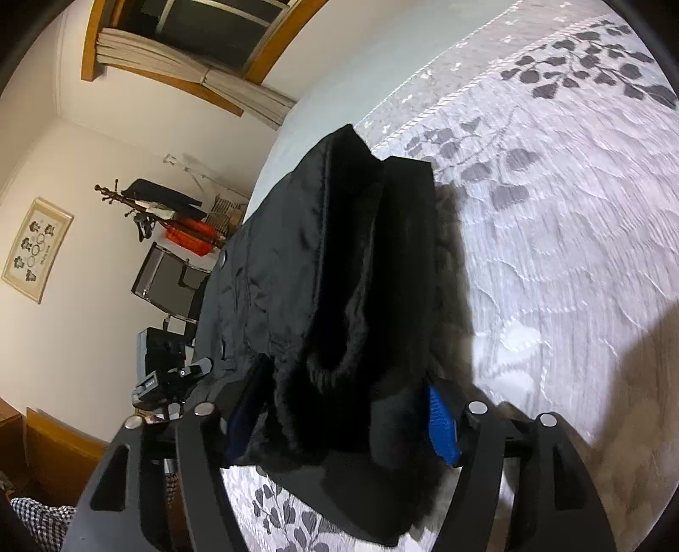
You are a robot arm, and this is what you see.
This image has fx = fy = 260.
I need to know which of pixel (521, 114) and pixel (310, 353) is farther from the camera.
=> pixel (521, 114)
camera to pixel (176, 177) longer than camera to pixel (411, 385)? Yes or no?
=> yes
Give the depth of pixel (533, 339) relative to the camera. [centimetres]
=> 8.7 cm
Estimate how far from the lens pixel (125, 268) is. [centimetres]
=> 173.9 cm
